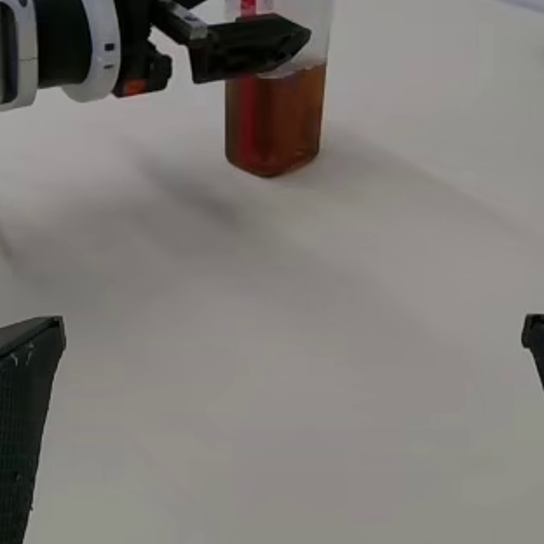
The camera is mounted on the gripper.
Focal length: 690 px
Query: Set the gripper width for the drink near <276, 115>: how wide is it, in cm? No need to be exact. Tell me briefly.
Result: Side to side, the width of the drink near <276, 115> is about 6 cm.
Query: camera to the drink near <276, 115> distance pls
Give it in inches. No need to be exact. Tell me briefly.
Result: Looking through the camera, the drink near <276, 115> is about 15 in away.
